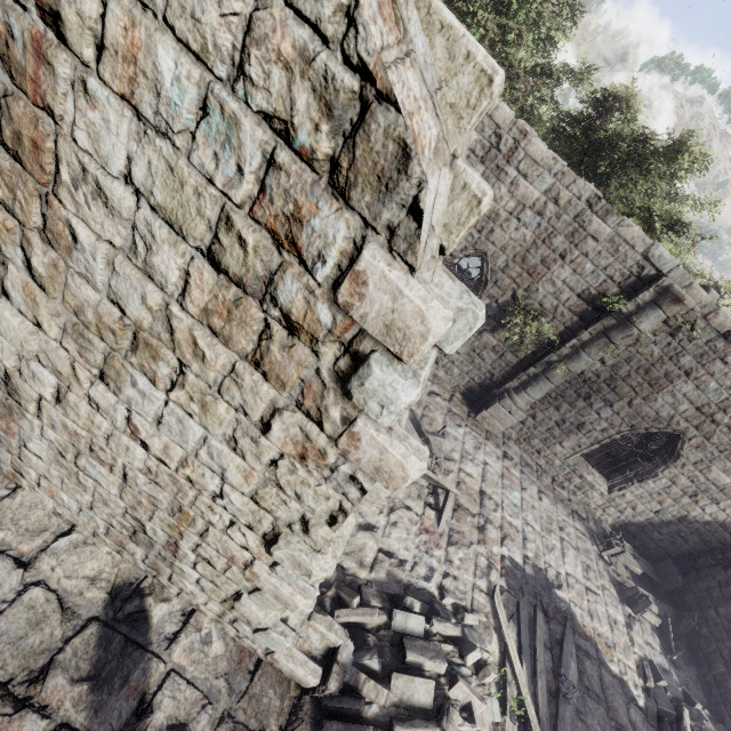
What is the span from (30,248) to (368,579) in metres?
6.91

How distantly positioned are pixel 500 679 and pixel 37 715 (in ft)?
24.2

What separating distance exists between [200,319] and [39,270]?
1.39 metres

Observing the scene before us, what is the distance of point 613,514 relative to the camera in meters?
13.5

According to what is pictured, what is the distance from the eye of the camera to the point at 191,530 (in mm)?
3867

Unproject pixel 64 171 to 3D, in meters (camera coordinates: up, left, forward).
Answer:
(1.16, 1.81, 2.20)

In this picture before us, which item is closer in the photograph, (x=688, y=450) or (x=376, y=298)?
(x=376, y=298)

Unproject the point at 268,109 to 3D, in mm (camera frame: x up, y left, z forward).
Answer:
(1145, 431, 1632)

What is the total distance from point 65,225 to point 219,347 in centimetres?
127

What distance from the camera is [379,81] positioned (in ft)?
4.66

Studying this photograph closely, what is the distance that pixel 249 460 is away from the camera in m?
2.88

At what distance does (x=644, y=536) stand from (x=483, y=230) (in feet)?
41.8

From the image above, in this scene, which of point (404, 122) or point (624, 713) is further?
point (624, 713)

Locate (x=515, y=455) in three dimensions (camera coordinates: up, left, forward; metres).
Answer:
(-3.15, -5.28, 12.86)

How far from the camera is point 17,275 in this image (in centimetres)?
277

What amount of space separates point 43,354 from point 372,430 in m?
2.96

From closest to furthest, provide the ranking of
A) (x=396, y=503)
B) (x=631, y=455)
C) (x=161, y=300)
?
1. (x=161, y=300)
2. (x=396, y=503)
3. (x=631, y=455)

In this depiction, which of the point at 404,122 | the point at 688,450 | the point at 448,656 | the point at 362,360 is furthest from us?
the point at 688,450

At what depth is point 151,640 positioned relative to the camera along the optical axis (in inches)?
184

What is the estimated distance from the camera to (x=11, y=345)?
3150mm

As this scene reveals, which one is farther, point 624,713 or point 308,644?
point 624,713

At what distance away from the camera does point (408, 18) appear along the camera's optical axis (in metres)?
1.55

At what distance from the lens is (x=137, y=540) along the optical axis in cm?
450
